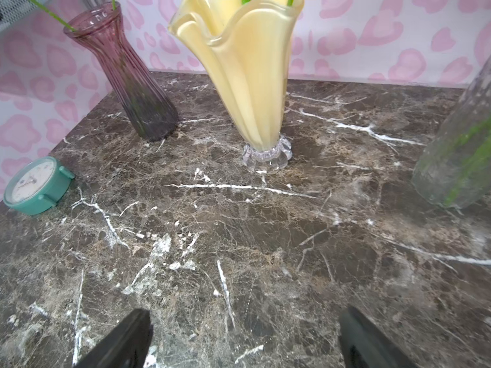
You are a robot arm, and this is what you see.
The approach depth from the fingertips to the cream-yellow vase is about 0.176 meters.
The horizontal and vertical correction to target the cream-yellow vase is 0.005 meters to the left and 0.120 meters up.
